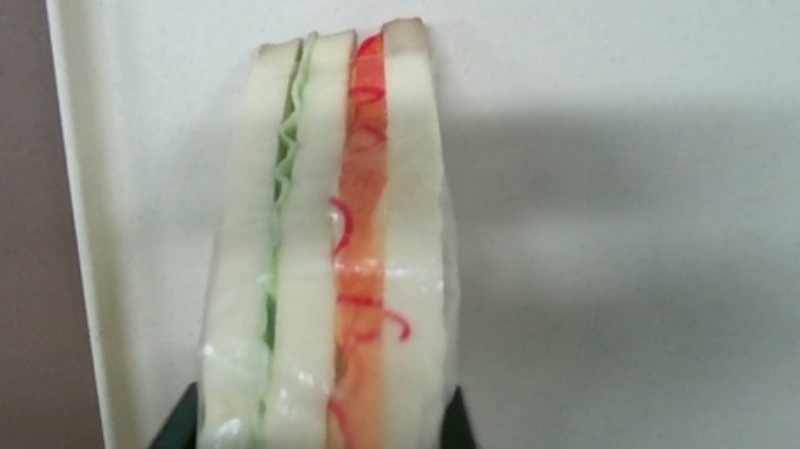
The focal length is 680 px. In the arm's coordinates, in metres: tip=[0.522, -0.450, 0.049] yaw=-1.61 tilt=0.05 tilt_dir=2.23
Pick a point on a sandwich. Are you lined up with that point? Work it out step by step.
Sandwich: at (329, 327)
Going straight down, the gripper lands at: (328, 414)
Gap right in the picture ~ 0.004 m
Gap up in the picture ~ 0.032 m
Picture right, in the arm's axes = (cos(yaw), sin(yaw)) = (cos(-1.61), sin(-1.61)) = (-0.039, -0.999)
Picture up, in the arm's axes = (-sin(yaw), cos(yaw)) = (0.999, -0.039)
Move = gap right * picture right + gap up * picture up = 0.004 * (-0.039, -0.999) + 0.032 * (0.999, -0.039) = (0.032, -0.005) m
Target = tip + move = (0.522, -0.450) + (0.032, -0.005) = (0.554, -0.455) m
Length of the move = sqrt(0.032**2 + (-0.005)**2) = 0.032 m
Lined up (within 0.02 m)? 0.032 >= 0.02, so no
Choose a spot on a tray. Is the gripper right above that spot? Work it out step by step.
Tray: at (654, 32)
Going straight down, the gripper lands at: (328, 414)
Gap right in the picture ~ 0.088 m
Gap up in the picture ~ 0.090 m
Picture right, in the arm's axes = (cos(yaw), sin(yaw)) = (cos(-1.61), sin(-1.61)) = (-0.039, -0.999)
Picture up, in the arm's axes = (-sin(yaw), cos(yaw)) = (0.999, -0.039)
Move = gap right * picture right + gap up * picture up = 0.088 * (-0.039, -0.999) + 0.090 * (0.999, -0.039) = (0.086, -0.091) m
Target = tip + move = (0.522, -0.450) + (0.086, -0.091) = (0.608, -0.541) m
Length of the move = sqrt(0.086**2 + (-0.091)**2) = 0.125 m
Lined up (within 0.02 m)? 0.125 >= 0.02, so no
